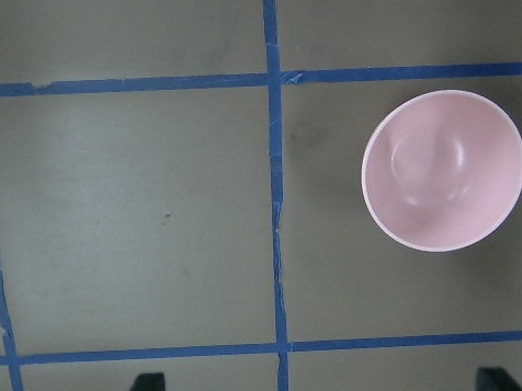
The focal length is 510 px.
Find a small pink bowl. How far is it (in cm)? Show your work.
Pixel: (444, 161)
Endpoints: (443, 91), (443, 250)
Size in the image = 250 − 91 = 159 px
Physical size ≈ 11.8 cm
Depth = focal length × physical size ÷ size in the image = 510 × 11.8 ÷ 159 = 37.8 cm
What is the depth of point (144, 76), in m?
0.396
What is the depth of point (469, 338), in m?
0.461
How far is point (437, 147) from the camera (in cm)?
41.5
